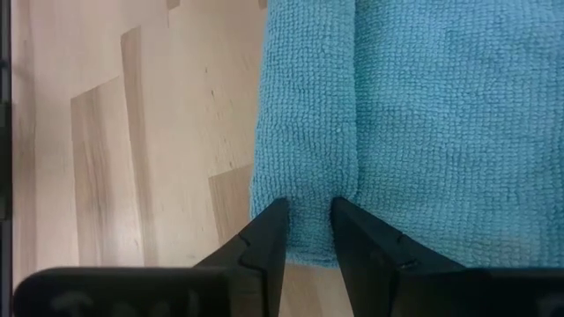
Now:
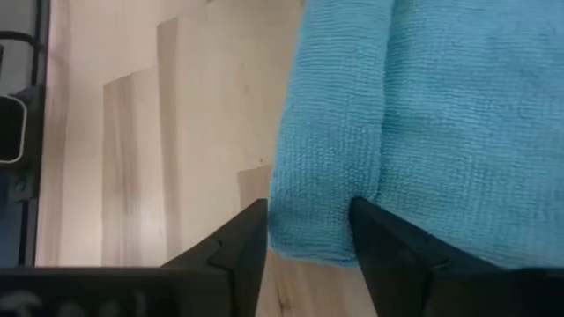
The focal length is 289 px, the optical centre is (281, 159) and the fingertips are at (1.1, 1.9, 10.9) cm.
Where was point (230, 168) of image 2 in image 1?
[201, 174]
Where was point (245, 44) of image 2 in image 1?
[209, 48]
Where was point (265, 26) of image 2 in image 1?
[229, 29]
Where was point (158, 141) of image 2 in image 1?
[128, 152]
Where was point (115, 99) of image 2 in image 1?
[83, 114]
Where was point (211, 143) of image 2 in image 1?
[181, 151]
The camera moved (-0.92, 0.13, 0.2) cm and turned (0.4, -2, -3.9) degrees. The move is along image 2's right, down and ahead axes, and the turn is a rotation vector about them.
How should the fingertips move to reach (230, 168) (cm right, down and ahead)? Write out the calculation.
Match in image 1: (201, 174)
Lens distortion: small
Corrected for the turn = (201, 174) rotated by (-0.4, 2, 3.9) degrees = (211, 171)
Shift in x = 211 - 230 = -19 px
Pixels from centre = 211 - 281 = -70 px
Depth = (focal length * move right - pixels from centre * move ahead) / shift = (289 * (-0.92) - (-70) * 0.2) / (-19) = (-265.88 - (-14)) / (-19) = -251.88 / (-19) = 13.3 cm
Right of the camera = (x - centre x) * depth / focal length = (230 - 281) * 13.3 / 289 = -2.3 cm
Down from the camera = (y - centre y) * depth / focal length = (168 - 159) * 13.3 / 289 = 0.4 cm
From the fingertips = (right, down, depth) - fingertips = (-2.3, 0.4, 13.3) - (1.1, 1.9, 10.9) = (-3.4, -1.5, 2.4) cm
Between the fingers? no
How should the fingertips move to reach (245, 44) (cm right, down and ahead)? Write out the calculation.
Match in image 1: (209, 48)
Lens distortion: small
Corrected for the turn = (209, 48) rotated by (-0.4, 2, 3.9) degrees = (227, 47)
Shift in x = 227 - 245 = -18 px
Pixels from centre = 227 - 281 = -54 px
Depth = (focal length * move right - pixels from centre * move ahead) / shift = (289 * (-0.92) - (-54) * 0.2) / (-18) = (-265.88 - (-10.8)) / (-18) = -255.08 / (-18) = 14.2 cm
Right of the camera = (x - centre x) * depth / focal length = (245 - 281) * 14.2 / 289 = -1.8 cm
Down from the camera = (y - centre y) * depth / focal length = (44 - 159) * 14.2 / 289 = -5.7 cm
From the fingertips = (right, down, depth) - fingertips = (-1.8, -5.7, 14.2) - (1.1, 1.9, 10.9) = (-2.9, -7.6, 3.3) cm
Between the fingers? no
